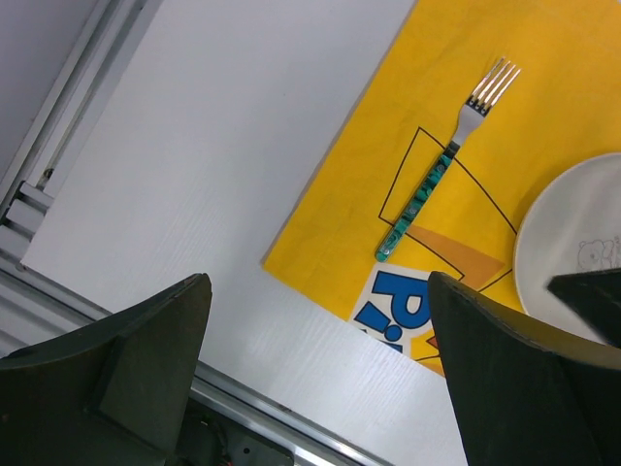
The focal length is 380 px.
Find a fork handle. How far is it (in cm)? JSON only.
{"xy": [432, 179], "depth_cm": 35.2}
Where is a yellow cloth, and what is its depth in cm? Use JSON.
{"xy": [555, 120], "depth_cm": 35.8}
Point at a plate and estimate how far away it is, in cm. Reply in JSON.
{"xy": [570, 230], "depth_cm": 36.6}
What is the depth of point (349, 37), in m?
0.346
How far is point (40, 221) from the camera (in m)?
0.361
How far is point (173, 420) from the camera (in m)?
0.113
